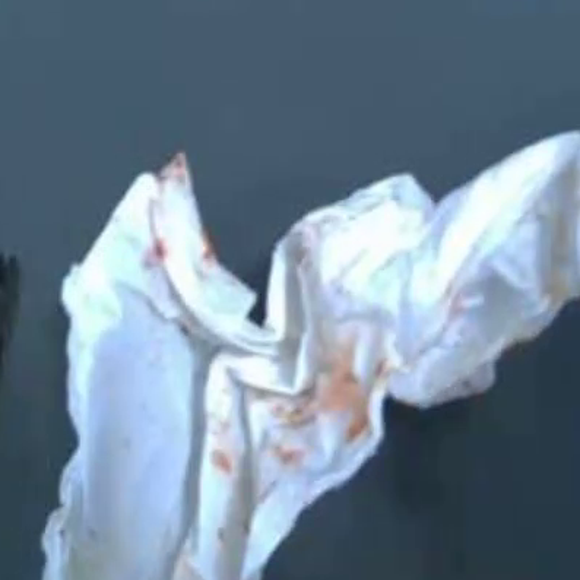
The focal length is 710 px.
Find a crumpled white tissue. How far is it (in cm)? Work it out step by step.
Pixel: (287, 383)
Edges: (91, 247), (347, 480)
Size in pixels = sqrt((347 - 91)^2 + (480 - 247)^2) = 346 px
Physical size: about 6.4 cm
Distance = focal length * physical size / size in pixels = 710 * 6.4 / 346 = 13.1 cm
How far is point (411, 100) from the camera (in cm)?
20.1
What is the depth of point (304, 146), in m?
0.194
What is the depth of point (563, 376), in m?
0.169
